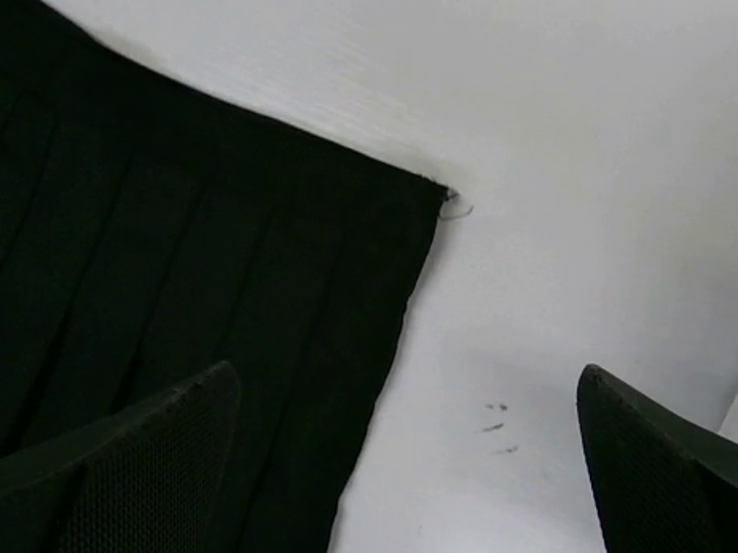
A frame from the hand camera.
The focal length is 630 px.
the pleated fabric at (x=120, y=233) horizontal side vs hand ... Left
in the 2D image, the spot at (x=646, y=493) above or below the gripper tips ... Below
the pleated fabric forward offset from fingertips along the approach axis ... 156 mm
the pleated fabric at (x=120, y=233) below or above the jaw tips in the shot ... Above
